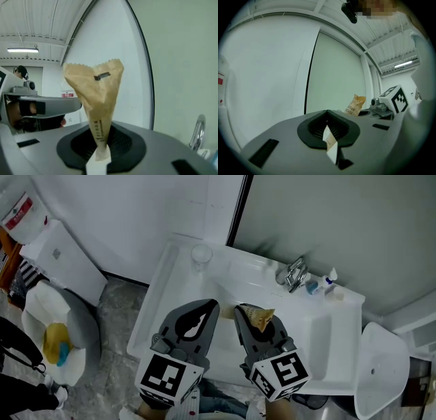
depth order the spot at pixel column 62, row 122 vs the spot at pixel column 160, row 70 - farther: The spot at pixel column 160, row 70.
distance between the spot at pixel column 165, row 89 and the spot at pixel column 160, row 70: 12.8 cm.
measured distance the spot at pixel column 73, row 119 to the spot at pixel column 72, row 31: 194.8 cm.
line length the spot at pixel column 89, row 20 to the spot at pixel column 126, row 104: 146.1 cm.
